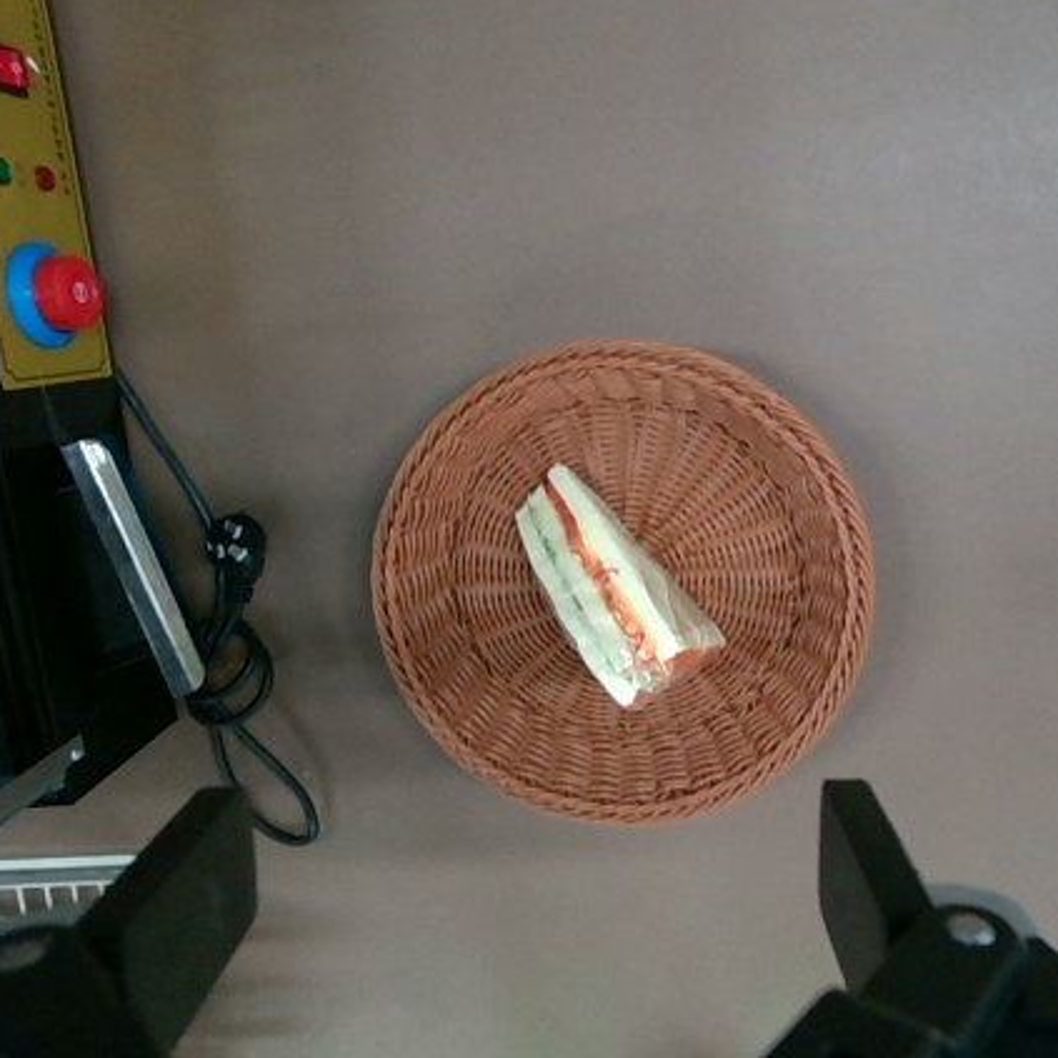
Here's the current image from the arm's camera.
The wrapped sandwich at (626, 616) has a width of 59 millimetres.
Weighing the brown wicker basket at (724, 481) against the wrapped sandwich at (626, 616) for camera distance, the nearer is the wrapped sandwich.
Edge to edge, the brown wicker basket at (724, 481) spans 291 millimetres.
